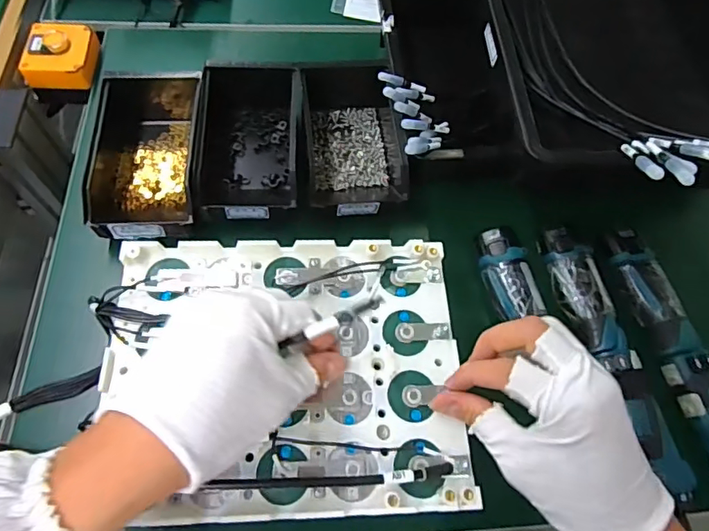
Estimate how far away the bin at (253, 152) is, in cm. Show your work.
Endpoints: (247, 66), (247, 219)
Real size ~ 16.9 cm
Size in the image = 219 - 66 = 153 px
Focal length ~ 510 px
Depth = focal length * real size / size in the image = 510 * 16.9 / 153 = 56.3 cm
